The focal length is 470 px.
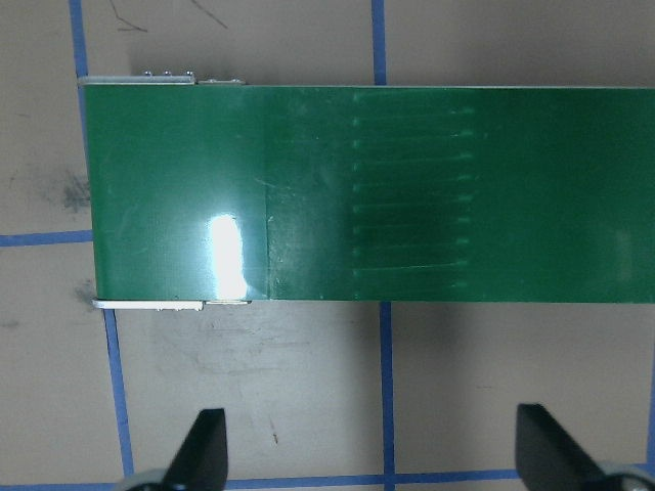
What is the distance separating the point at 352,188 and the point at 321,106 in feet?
0.194

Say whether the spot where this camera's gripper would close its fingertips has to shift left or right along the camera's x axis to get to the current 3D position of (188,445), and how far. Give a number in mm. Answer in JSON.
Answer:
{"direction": "left", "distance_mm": 49}

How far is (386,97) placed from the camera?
321mm

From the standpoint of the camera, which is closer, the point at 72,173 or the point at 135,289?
the point at 135,289

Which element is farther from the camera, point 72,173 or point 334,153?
point 72,173

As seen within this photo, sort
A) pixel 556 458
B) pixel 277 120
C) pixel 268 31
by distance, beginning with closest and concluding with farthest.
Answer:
pixel 556 458 → pixel 277 120 → pixel 268 31

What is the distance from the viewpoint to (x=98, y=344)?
1.372ft

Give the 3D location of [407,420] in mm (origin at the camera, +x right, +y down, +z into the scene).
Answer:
(68, 159, 426)

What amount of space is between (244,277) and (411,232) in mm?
123

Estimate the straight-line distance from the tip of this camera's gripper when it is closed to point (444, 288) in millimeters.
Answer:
190

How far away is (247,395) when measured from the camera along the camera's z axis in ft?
1.390

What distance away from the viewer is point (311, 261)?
335mm

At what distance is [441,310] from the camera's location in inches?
16.20

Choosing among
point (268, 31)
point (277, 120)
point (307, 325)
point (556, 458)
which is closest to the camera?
point (556, 458)

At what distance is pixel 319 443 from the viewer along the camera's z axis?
1.411 feet

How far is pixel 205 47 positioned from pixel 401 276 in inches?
9.50

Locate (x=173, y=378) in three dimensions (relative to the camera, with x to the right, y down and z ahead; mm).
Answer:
(-141, 120, 422)

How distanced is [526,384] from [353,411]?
0.156 meters

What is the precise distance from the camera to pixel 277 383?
1.384 feet

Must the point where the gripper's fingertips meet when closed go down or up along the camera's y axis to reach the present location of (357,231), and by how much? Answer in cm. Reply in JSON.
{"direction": "up", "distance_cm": 6.8}

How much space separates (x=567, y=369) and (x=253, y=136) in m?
0.334

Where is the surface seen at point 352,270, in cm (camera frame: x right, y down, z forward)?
(1.5, 1.8, 33.5)

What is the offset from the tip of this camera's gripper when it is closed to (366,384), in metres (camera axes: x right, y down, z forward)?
(0.019, 0.066, 0.261)

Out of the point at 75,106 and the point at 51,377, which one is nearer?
the point at 75,106

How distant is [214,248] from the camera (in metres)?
0.334

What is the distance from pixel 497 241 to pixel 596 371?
7.22 inches

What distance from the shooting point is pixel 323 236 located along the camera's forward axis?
33.3 cm
